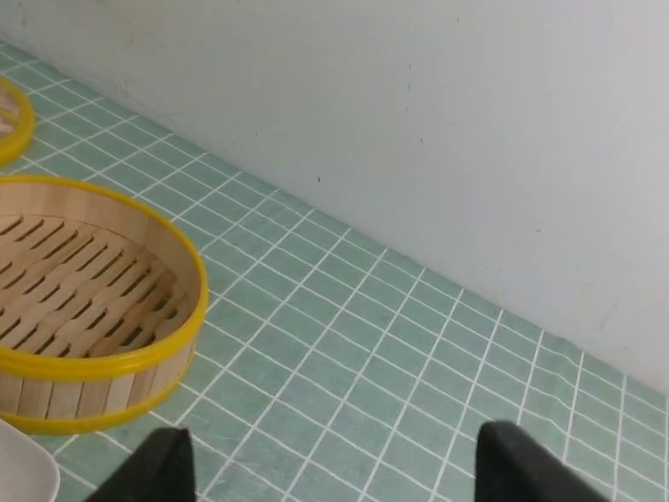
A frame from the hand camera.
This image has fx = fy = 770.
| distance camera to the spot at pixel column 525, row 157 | 79.2 cm |
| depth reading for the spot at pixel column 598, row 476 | 69.3 cm |
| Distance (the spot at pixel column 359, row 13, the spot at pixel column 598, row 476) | 49.8 cm |
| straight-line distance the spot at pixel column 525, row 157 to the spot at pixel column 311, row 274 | 24.6 cm |
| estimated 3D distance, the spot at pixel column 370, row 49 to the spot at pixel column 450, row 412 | 37.6 cm |
